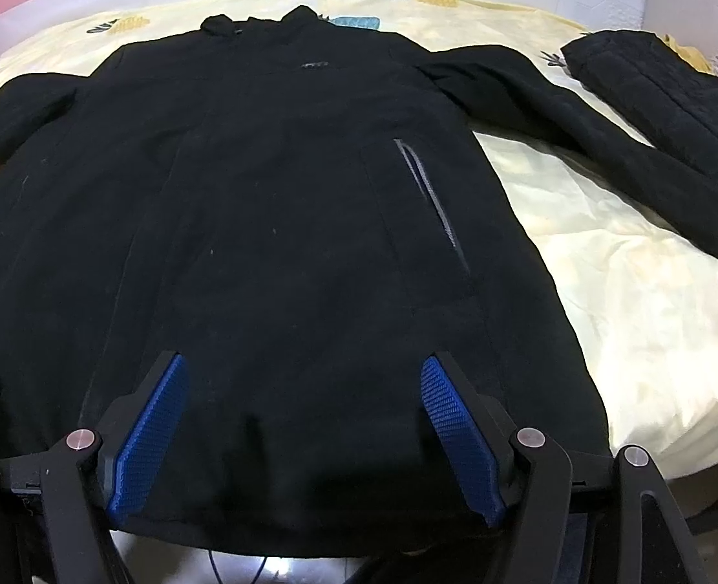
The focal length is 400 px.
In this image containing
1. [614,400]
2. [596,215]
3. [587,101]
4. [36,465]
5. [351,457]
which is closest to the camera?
[36,465]

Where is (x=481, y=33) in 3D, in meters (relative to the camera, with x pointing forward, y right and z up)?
(0.616, 0.251, 0.475)

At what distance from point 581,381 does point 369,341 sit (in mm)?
112

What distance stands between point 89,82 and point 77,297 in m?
0.372

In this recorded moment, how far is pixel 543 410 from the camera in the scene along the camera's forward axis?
0.551 ft

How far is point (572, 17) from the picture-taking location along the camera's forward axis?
28.77 inches

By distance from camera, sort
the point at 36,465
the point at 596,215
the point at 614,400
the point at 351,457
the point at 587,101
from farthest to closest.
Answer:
the point at 587,101, the point at 596,215, the point at 614,400, the point at 351,457, the point at 36,465

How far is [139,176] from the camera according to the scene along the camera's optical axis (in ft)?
0.875

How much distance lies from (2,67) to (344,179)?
0.975 meters

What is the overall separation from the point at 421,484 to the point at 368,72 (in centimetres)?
39.3

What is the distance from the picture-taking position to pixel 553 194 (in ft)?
1.060

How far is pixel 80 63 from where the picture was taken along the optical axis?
1.719ft

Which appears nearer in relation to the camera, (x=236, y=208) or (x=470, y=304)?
(x=470, y=304)

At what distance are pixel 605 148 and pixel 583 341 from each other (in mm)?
211

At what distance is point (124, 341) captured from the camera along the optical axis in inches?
7.43

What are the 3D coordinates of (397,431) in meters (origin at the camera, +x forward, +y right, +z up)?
(0.167, 0.018, -0.061)

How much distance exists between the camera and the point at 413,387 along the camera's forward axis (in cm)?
18.0

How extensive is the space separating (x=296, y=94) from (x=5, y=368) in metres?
0.343

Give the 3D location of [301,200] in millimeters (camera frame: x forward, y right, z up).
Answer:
(252, -37, 59)

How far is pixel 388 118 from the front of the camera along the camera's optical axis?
32.0cm

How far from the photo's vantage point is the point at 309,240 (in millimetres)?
231

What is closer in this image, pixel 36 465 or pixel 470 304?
pixel 36 465

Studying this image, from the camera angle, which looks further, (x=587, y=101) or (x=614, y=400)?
(x=587, y=101)
